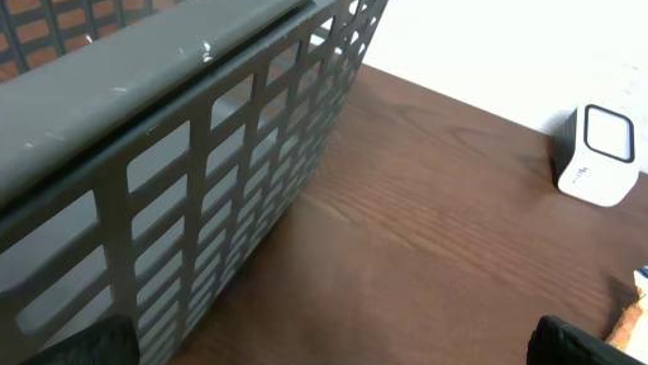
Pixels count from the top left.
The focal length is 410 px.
Figure out whether the spot at pixel (594, 102) or the spot at pixel (112, 93) is nearer the camera.
A: the spot at pixel (112, 93)
B: the spot at pixel (594, 102)
A
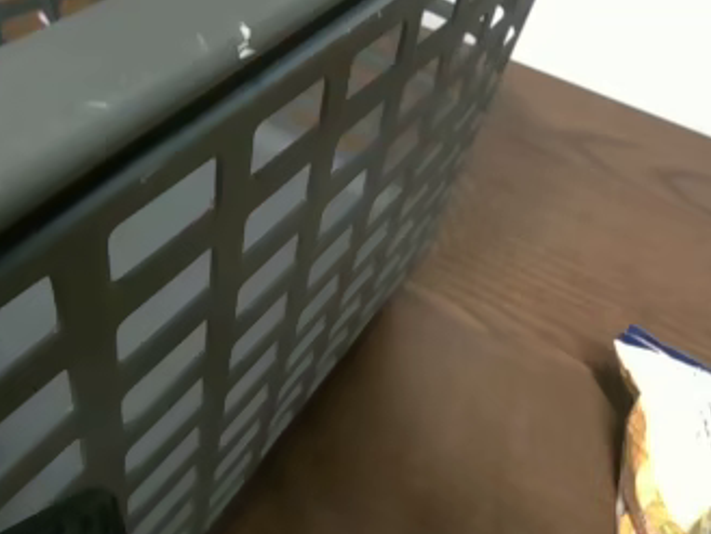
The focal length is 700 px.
Figure out whether the spot at pixel (519, 243) or the spot at pixel (467, 405) is nearer the camera.
A: the spot at pixel (519, 243)
B: the spot at pixel (467, 405)
B
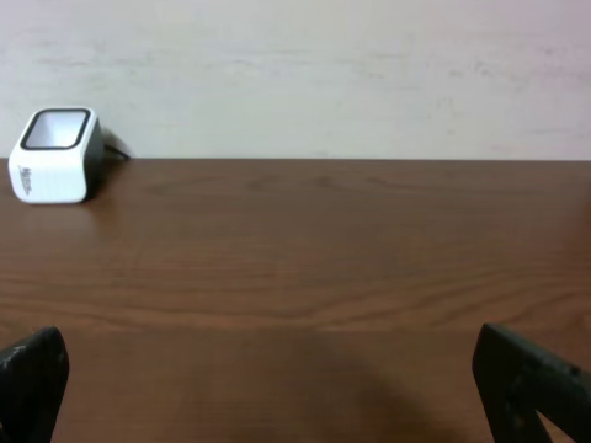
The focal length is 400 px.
Figure out whether the spot at pixel (512, 292) or the spot at pixel (410, 63) is nearer the camera.
A: the spot at pixel (410, 63)
B: the spot at pixel (512, 292)
B
